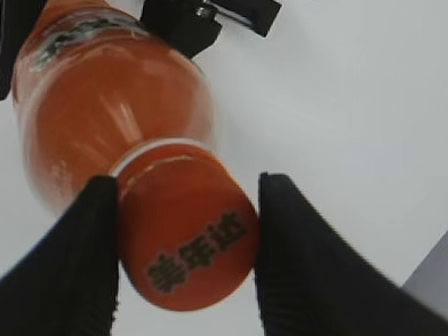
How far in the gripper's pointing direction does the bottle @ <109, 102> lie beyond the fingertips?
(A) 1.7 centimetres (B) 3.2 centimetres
B

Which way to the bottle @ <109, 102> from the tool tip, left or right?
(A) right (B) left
B

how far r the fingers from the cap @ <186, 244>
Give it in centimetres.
1.2 centimetres

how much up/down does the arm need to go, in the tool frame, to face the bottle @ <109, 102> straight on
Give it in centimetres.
up 1.4 centimetres

